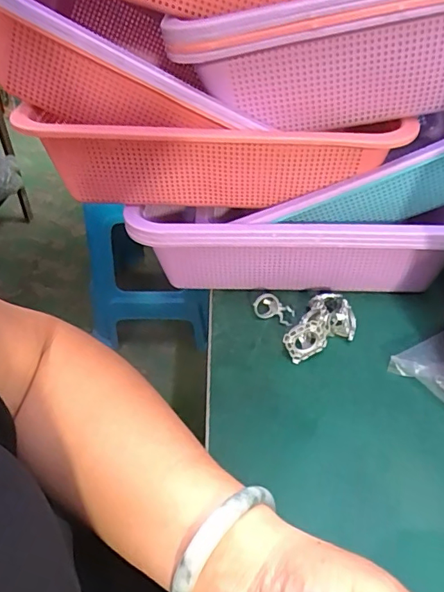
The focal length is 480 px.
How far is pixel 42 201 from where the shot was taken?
6.396ft

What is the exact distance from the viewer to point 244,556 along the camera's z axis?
0.217 metres

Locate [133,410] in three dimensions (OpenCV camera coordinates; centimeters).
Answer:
(-5.1, 6.6, 28.1)

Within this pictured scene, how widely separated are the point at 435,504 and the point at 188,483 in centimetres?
16.1

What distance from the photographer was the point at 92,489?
262 mm

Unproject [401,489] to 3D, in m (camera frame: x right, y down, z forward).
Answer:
(0.115, 0.123, 0.308)

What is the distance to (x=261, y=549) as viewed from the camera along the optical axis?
21.7 cm

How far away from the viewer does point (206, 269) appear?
1.373ft

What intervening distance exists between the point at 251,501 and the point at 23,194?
1829 mm

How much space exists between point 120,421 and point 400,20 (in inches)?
11.28

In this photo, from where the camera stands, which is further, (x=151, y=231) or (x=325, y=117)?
(x=151, y=231)

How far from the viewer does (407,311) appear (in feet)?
1.393

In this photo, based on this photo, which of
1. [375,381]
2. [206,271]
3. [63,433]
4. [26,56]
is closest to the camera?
[63,433]

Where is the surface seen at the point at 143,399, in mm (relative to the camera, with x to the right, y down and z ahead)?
(-47, 62, 291)

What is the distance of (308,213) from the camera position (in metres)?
0.380

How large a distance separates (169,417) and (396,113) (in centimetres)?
26.3

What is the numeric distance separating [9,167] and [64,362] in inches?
58.61

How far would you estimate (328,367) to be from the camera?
0.380m

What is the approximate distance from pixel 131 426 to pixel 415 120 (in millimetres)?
287

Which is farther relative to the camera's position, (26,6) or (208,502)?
(26,6)

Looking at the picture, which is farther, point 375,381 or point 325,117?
point 375,381

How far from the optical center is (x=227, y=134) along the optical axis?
0.329m

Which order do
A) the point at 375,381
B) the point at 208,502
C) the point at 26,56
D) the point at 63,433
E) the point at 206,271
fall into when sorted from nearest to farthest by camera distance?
the point at 208,502, the point at 63,433, the point at 26,56, the point at 375,381, the point at 206,271
